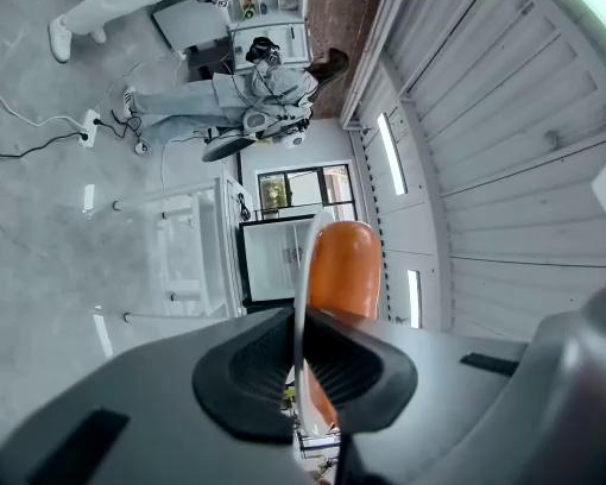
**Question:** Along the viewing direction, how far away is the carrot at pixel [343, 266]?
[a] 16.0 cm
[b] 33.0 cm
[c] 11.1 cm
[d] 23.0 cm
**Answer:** c

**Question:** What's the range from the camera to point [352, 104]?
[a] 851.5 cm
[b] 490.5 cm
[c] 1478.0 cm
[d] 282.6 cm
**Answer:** d

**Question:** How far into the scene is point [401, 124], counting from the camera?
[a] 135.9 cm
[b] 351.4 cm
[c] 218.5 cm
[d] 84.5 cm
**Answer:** c

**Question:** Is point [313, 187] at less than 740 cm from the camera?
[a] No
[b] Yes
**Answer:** b

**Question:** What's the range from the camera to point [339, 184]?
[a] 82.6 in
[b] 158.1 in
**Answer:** b

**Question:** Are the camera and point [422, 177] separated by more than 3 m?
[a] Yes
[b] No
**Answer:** b

